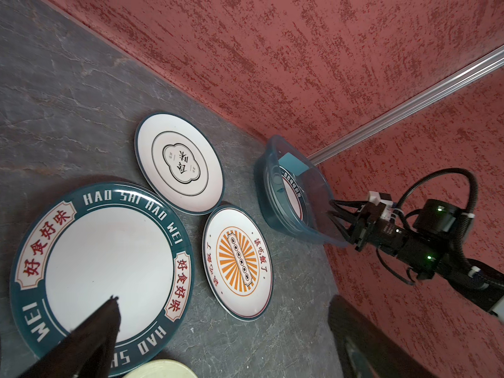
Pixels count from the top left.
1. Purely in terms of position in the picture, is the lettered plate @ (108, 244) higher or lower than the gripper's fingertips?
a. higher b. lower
a. higher
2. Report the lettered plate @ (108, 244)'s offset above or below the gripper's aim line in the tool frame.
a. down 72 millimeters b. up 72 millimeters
a. down 72 millimeters
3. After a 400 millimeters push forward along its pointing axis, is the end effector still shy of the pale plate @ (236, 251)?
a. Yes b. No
b. No
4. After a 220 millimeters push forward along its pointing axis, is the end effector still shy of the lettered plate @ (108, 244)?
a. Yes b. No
b. No
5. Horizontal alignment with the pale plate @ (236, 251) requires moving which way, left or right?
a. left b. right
b. right
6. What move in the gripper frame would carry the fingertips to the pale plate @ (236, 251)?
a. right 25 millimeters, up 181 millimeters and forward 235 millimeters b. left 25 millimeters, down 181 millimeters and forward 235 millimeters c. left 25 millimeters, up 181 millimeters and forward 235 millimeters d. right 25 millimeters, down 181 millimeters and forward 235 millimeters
d. right 25 millimeters, down 181 millimeters and forward 235 millimeters
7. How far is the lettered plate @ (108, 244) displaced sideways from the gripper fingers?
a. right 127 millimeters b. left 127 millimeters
b. left 127 millimeters
